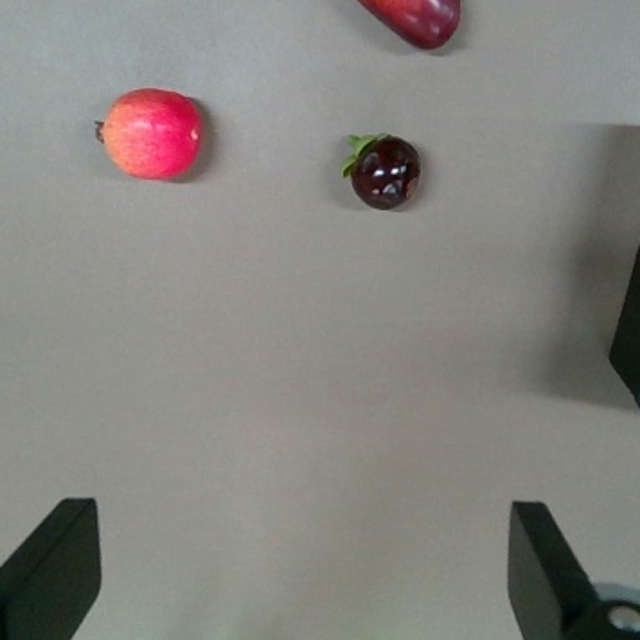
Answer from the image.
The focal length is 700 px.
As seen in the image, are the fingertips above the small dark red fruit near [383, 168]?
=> No
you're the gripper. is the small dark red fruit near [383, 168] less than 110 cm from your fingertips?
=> Yes
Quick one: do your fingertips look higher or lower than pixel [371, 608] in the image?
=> Higher
